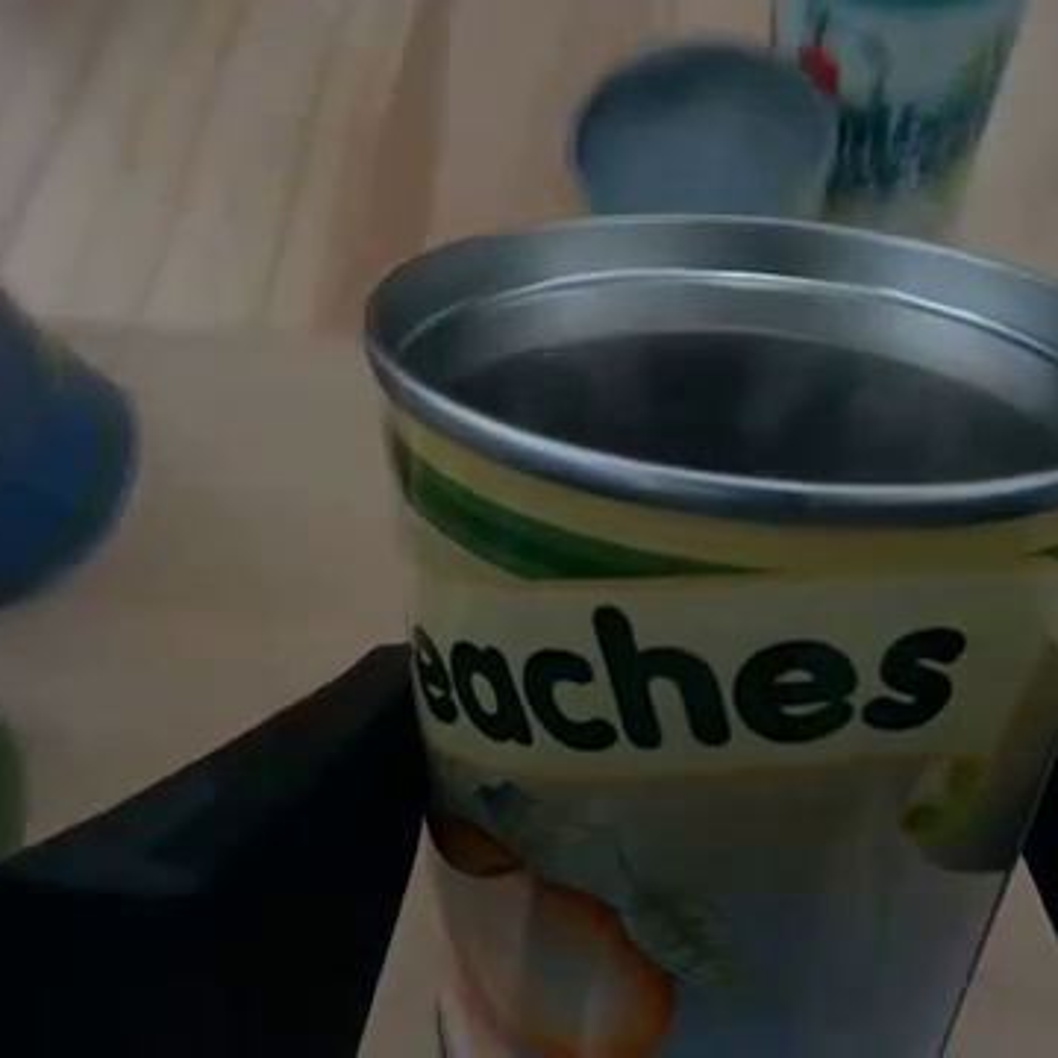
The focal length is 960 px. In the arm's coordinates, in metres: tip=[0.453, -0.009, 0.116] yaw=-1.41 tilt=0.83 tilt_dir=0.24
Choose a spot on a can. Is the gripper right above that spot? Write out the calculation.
Can: pixel (777, 439)
Spot straight below the gripper: (731, 704)
Offset right in the picture ≈ 0.007 m
Offset up in the picture ≈ 0.028 m
Picture right, in the arm's axes = (cos(yaw), sin(yaw)) = (cos(-1.41), sin(-1.41)) = (0.160, -0.987)
Picture up, in the arm's axes = (-sin(yaw), cos(yaw)) = (0.987, 0.160)
Move = offset right * picture right + offset up * picture up = 0.007 * (0.160, -0.987) + 0.028 * (0.987, 0.160) = (0.029, -0.002) m
Goal = tip + move = (0.453, -0.009) + (0.029, -0.002) = (0.482, -0.011) m
Distance to move = sqrt(0.029^2 + (-0.002)^2) = 0.029 m
Lined up (within 0.02 m)? 0.029 >= 0.02, so no
